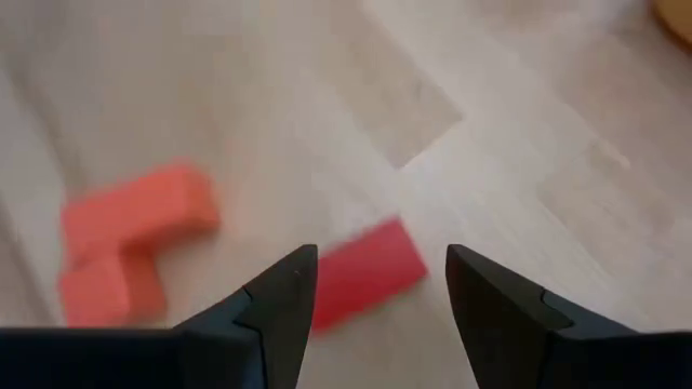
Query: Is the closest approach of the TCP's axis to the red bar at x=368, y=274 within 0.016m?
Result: Nope
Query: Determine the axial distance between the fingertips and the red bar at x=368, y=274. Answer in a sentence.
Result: The forward offset of the red bar at x=368, y=274 from the gripper's fingertips along the tool axis is 3.9cm.
